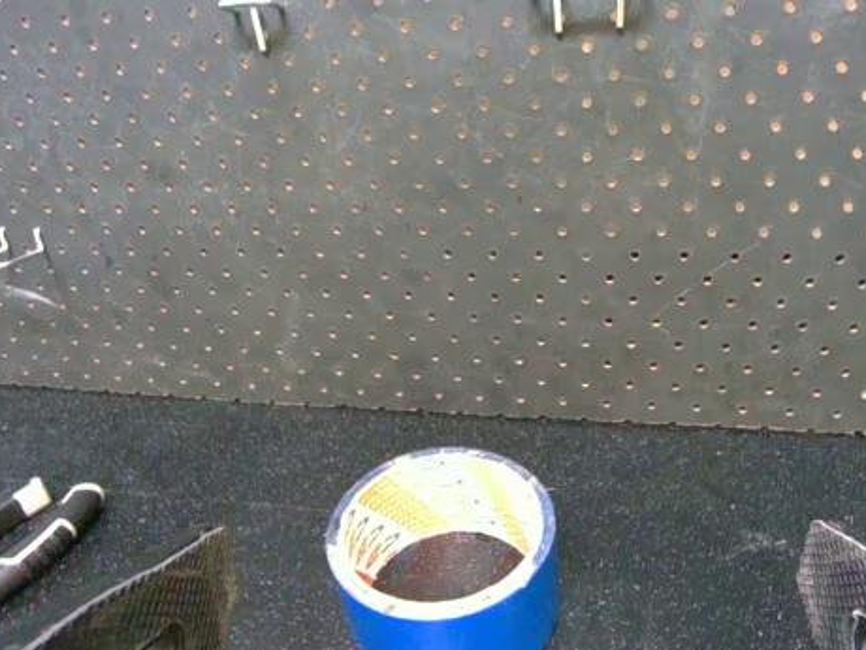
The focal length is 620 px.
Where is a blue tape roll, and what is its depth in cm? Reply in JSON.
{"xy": [477, 637], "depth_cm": 21.7}
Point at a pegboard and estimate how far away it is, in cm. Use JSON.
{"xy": [737, 213], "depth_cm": 31.0}
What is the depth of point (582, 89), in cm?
29.9
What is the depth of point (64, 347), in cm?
42.4
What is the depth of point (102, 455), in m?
0.37
